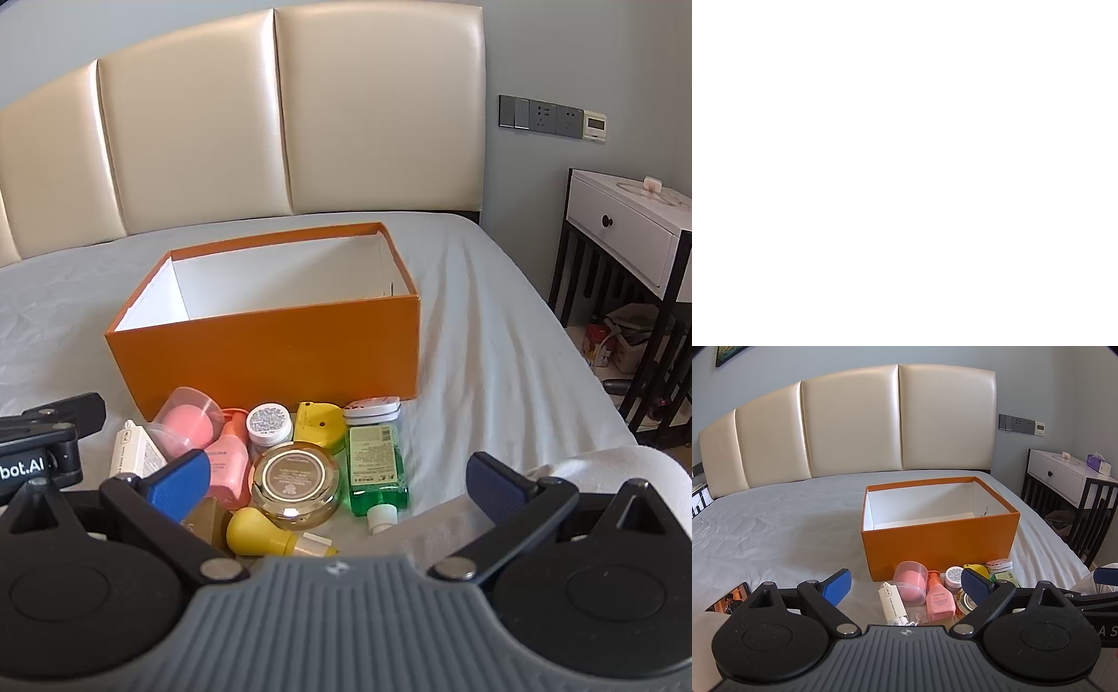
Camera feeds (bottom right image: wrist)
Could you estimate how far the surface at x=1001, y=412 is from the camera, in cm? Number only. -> 86.6
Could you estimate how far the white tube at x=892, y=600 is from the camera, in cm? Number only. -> 26.4
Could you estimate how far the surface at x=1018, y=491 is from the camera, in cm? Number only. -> 111.7
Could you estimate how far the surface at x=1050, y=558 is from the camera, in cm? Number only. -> 37.3
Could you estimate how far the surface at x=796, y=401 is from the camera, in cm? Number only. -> 72.0
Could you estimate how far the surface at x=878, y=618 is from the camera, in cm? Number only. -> 30.4
